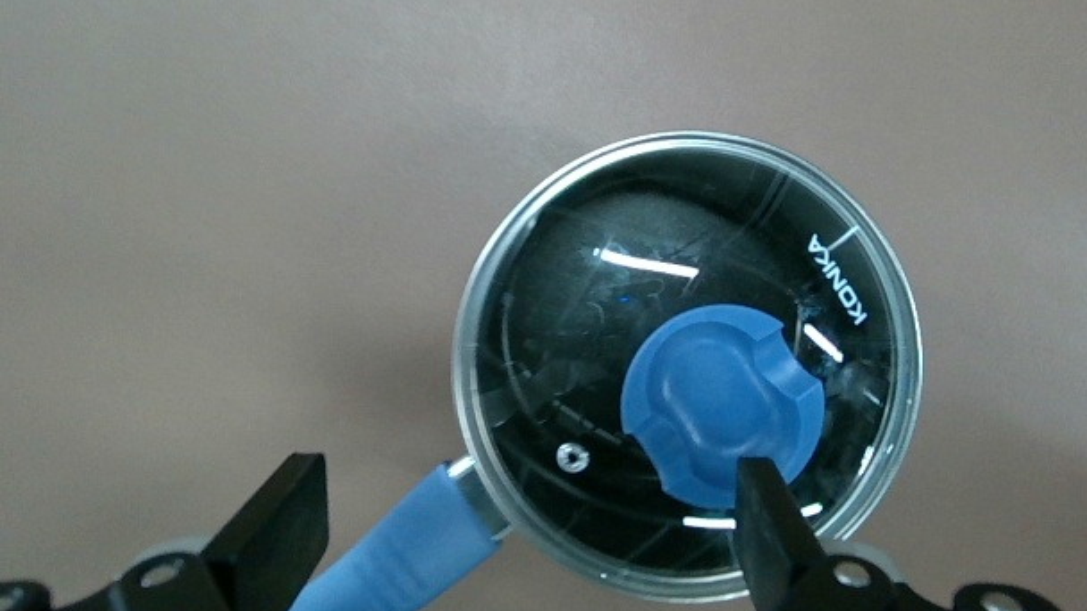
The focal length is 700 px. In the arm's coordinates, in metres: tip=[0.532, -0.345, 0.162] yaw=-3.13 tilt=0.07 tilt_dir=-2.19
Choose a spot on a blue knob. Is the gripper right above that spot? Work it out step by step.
Blue knob: at (723, 401)
Where the gripper would land: (540, 361)
Error right in the picture ≈ 0.057 m
Error up in the picture ≈ -0.001 m
Picture right, in the arm's axes = (cos(yaw), sin(yaw)) = (cos(-3.13), sin(-3.13)) = (-1.000, -0.012)
Picture up, in the arm's axes = (-sin(yaw), cos(yaw)) = (0.012, -1.000)
Move = error right * picture right + error up * picture up = 0.057 * (-1.000, -0.012) + (-0.001) * (0.012, -1.000) = (-0.057, 0.000) m
Goal = tip + move = (0.532, -0.345) + (-0.057, 0.000) = (0.475, -0.345) m
Length of the move = sqrt((-0.057)^2 + 0.000^2) = 0.057 m
Lined up (within 0.02 m)? 0.057 >= 0.02, so no
